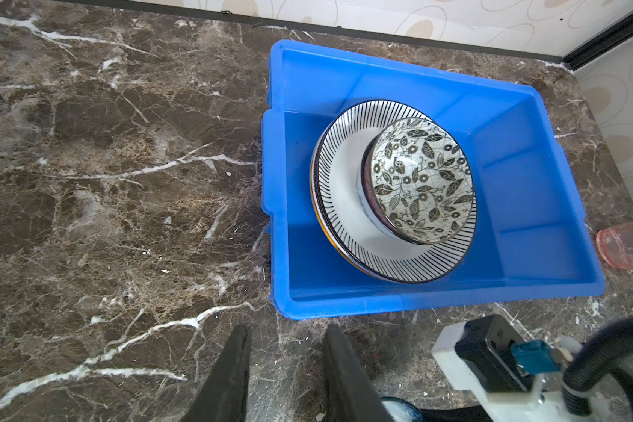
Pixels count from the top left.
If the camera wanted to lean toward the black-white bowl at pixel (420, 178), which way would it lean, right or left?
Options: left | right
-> right
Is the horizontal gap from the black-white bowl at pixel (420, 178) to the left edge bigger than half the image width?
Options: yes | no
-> yes
